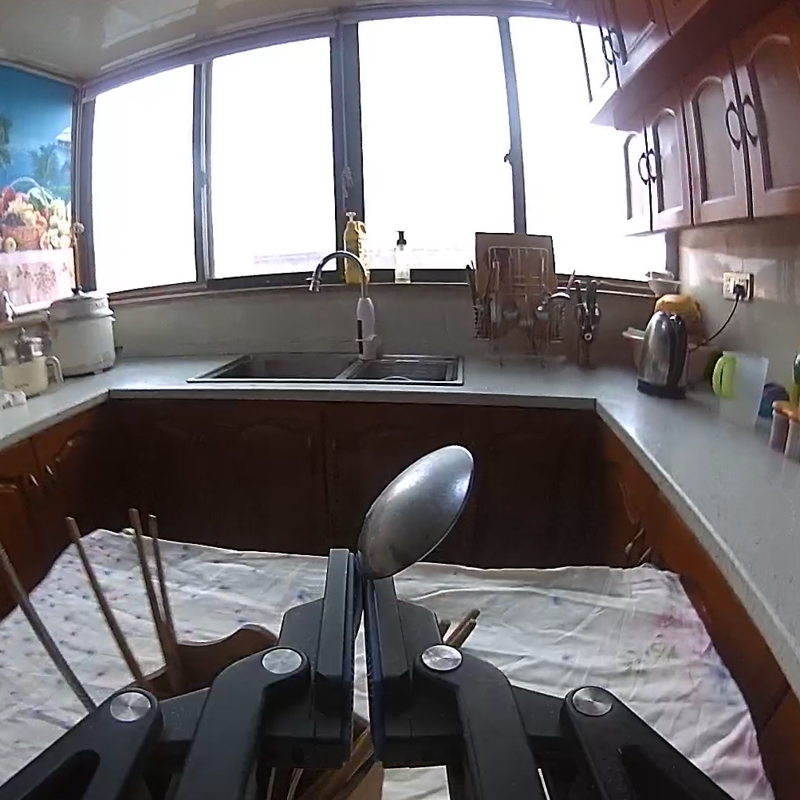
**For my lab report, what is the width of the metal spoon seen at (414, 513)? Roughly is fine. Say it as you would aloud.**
Two centimetres

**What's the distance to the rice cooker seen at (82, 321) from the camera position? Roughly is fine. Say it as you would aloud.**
One hundred sixty centimetres

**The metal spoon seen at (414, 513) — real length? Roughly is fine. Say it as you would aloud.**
Four centimetres

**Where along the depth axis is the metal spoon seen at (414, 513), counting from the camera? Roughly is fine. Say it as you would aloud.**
Eleven centimetres

